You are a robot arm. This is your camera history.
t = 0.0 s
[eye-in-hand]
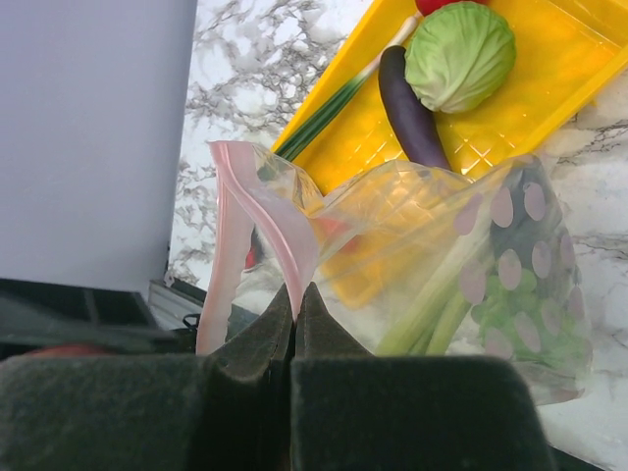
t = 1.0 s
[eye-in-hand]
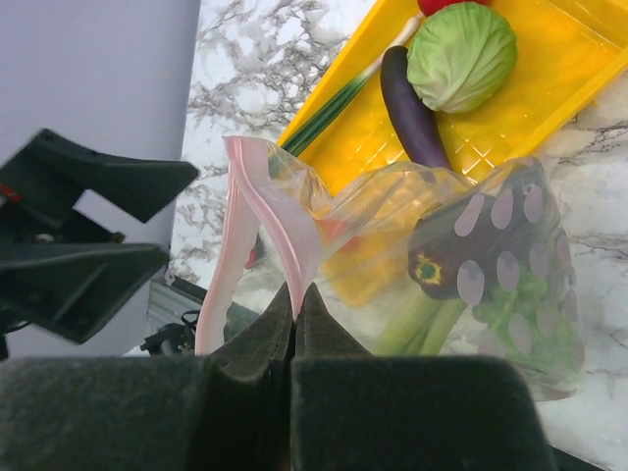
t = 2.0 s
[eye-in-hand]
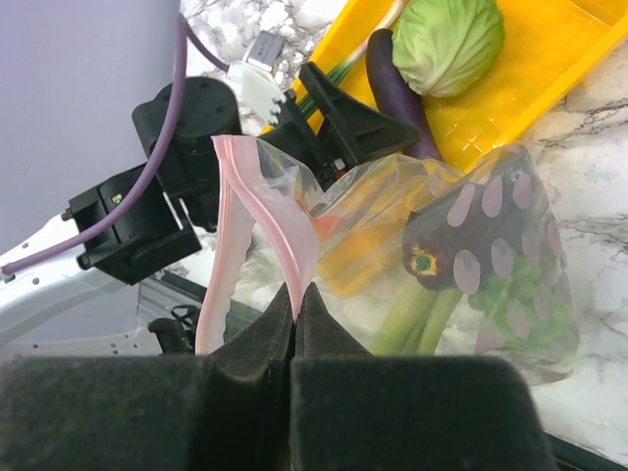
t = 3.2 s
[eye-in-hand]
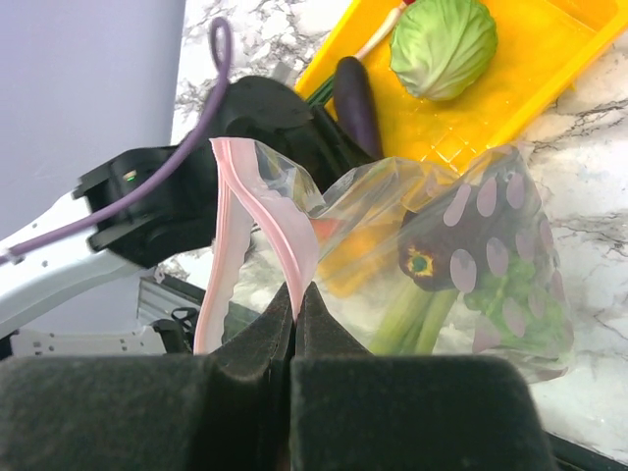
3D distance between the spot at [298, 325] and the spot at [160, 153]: 24.4cm
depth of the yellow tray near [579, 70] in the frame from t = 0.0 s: 35.6cm
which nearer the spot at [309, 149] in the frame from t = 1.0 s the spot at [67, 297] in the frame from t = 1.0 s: the spot at [67, 297] in the frame from t = 1.0 s
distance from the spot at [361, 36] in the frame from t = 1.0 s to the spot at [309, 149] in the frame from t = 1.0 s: 16.1cm
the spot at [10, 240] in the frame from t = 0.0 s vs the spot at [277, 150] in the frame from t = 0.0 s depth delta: 12.0cm
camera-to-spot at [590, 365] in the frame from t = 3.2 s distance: 34.7cm
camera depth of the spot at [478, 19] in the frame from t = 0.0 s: 33.8cm
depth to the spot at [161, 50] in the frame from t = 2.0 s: 78.2cm
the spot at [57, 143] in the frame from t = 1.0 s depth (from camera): 27.8cm
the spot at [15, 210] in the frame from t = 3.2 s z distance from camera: 64.3cm
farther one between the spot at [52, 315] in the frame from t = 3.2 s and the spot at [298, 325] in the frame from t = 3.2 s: the spot at [52, 315] in the frame from t = 3.2 s
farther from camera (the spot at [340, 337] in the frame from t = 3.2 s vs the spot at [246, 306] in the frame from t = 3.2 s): the spot at [246, 306] in the frame from t = 3.2 s
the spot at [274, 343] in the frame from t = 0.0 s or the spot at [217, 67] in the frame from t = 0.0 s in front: the spot at [274, 343] in the frame from t = 0.0 s
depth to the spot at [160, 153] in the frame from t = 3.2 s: 29.5cm
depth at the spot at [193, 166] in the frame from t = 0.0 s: 75.4cm
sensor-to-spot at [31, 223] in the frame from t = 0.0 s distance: 65.5cm
